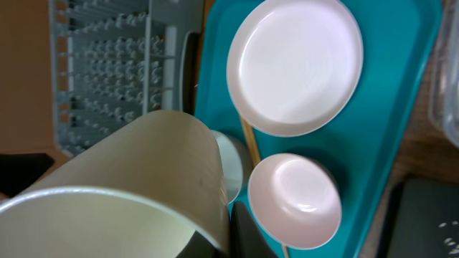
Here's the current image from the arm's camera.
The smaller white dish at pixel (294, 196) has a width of 4.6 inches.
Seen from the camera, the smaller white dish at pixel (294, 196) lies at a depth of 12.3 inches.
